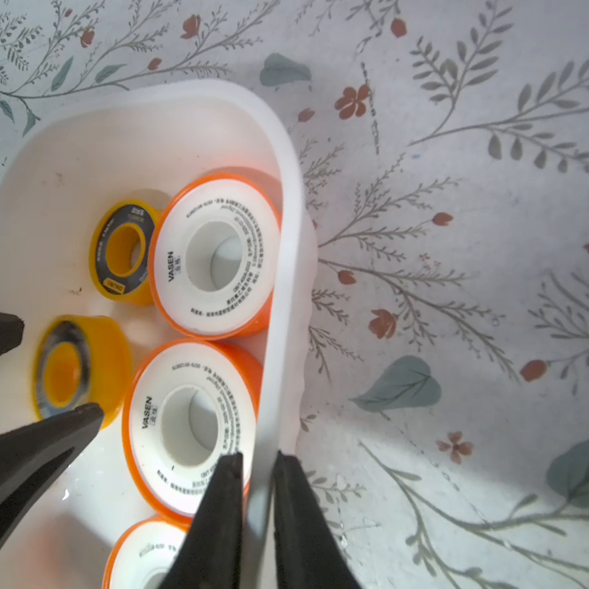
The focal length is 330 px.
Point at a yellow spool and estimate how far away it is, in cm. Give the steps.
Position in the image: (125, 227)
Endpoints: (118, 301), (127, 199)
Apparent size = sqrt((127 - 118)**2 + (301 - 199)**2) = 102 px
Real size ~ 5.3 cm
Depth = focal length * real size / apparent size = 330 * 5.3 / 102 = 17.1 cm
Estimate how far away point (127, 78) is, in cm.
23.5
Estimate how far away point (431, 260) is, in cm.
13.7
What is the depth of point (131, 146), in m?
0.162
